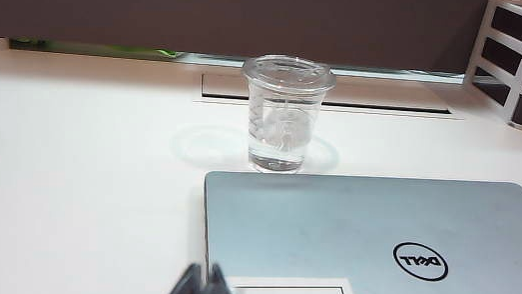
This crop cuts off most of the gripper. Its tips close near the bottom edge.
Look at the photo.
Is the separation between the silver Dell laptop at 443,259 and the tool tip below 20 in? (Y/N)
Y
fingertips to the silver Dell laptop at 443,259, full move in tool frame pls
right: 6.2 in, down: 7.8 in and forward: 7.2 in
